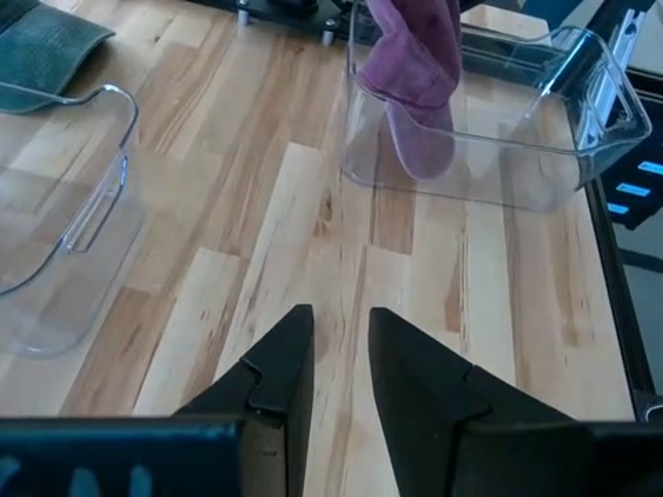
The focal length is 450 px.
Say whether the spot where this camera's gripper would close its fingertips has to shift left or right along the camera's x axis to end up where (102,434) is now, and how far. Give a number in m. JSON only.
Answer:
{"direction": "left", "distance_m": 0.022}

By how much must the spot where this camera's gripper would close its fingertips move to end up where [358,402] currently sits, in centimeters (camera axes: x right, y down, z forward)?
(1.4, 9.0, 21.0)

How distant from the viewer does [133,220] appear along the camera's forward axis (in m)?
0.367

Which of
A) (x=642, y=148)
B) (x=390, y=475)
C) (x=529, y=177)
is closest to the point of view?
(x=390, y=475)

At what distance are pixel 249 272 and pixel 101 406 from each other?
0.465 ft

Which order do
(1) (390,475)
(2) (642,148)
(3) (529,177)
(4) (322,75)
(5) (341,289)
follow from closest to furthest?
(1) (390,475) → (5) (341,289) → (3) (529,177) → (4) (322,75) → (2) (642,148)

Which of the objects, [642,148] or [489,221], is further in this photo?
[642,148]

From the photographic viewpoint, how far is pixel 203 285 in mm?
346

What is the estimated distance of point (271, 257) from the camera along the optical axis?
0.372 m

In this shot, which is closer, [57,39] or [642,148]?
[57,39]

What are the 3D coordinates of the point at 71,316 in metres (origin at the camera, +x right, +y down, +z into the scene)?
(-0.188, 0.049, 0.312)

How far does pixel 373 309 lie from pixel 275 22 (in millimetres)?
541

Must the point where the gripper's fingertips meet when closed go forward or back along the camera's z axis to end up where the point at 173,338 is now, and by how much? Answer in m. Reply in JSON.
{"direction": "forward", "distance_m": 0.209}

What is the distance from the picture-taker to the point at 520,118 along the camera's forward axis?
548 millimetres

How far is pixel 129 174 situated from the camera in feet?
1.289

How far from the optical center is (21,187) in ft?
1.197

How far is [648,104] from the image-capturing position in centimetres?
58.0

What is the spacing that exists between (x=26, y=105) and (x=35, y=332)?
23.5cm

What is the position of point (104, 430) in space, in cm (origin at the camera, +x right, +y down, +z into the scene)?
(-1.8, 1.4, 3.4)

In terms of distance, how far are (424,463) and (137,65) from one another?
520mm

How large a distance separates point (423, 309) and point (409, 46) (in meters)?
0.203

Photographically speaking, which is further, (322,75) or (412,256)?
(322,75)

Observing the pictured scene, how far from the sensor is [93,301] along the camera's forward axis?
12.67 inches

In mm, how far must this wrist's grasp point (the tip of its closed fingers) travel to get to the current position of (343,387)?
229

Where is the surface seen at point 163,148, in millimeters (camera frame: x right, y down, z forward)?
(-160, -95, 418)

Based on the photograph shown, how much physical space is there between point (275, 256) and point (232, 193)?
0.076 m

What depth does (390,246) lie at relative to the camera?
402 millimetres
